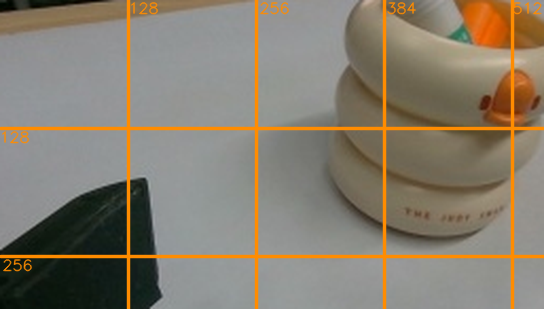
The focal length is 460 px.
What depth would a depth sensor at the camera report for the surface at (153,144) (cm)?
27.6 centimetres
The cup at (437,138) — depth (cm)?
18.5 centimetres
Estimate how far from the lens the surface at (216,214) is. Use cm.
23.2 centimetres
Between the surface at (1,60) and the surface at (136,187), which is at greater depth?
the surface at (1,60)
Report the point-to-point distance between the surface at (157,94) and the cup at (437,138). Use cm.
20.0 centimetres
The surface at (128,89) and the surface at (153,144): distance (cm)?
6.6 centimetres
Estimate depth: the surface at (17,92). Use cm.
31.4 centimetres
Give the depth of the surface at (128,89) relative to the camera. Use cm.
32.4 centimetres
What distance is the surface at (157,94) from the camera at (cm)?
32.1 centimetres
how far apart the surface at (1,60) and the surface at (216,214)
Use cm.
21.6 centimetres
